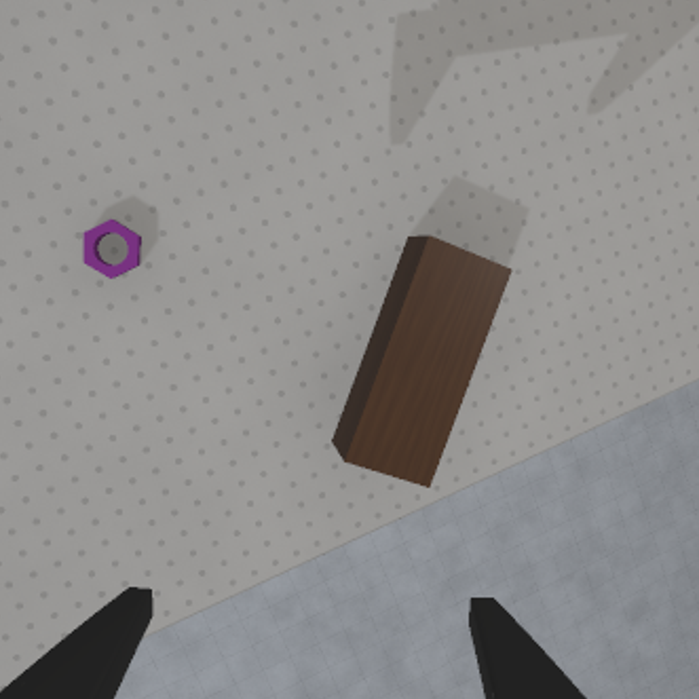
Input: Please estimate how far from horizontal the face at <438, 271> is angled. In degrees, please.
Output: Approximately 0 degrees
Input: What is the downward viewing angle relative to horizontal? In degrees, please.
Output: Approximately 75 degrees
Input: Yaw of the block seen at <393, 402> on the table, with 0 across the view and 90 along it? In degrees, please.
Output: Approximately 69 degrees
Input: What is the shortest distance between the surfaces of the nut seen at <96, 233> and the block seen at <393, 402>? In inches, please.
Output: Approximately 3.9 inches
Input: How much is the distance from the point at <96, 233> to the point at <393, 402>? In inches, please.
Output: Approximately 5.1 inches
